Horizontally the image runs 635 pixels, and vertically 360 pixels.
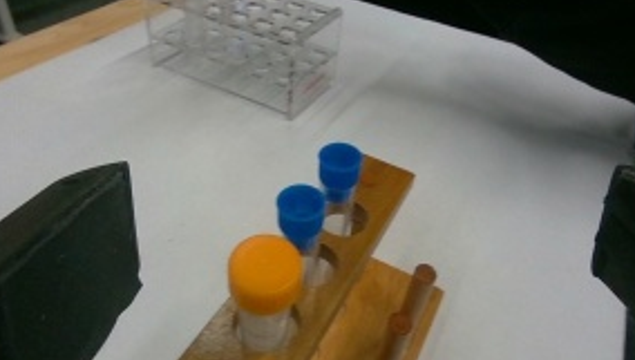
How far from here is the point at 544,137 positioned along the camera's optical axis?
419 mm

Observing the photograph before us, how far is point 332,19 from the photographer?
0.402 meters

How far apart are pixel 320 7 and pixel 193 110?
0.141 meters

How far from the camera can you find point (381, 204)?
21.6 cm

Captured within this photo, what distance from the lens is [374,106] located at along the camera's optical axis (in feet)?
1.428

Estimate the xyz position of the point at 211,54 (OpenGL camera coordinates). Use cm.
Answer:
(-9.3, 11.0, -42.5)

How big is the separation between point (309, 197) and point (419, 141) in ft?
0.837

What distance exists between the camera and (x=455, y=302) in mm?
283

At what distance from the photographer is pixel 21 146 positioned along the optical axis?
1.166ft

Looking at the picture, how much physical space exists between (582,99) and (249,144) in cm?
33.4

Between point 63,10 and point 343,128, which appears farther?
point 63,10

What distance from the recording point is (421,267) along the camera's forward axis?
0.681 ft

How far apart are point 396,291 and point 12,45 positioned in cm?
47.9

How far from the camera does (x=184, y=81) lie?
1.444ft

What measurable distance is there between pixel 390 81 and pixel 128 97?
240 millimetres

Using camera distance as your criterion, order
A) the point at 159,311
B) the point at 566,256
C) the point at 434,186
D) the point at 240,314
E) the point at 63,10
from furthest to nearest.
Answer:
1. the point at 63,10
2. the point at 434,186
3. the point at 566,256
4. the point at 159,311
5. the point at 240,314

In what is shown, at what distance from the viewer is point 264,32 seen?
0.374 m

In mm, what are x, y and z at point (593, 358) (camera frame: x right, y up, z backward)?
(149, -97, -263)

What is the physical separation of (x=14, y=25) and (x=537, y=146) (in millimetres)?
2009

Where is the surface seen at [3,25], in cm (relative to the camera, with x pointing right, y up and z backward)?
(-107.9, 53.0, -164.6)

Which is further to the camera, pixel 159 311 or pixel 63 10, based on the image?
pixel 63 10

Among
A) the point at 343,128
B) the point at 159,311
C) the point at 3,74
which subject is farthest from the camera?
the point at 3,74

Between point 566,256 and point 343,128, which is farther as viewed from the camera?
point 343,128
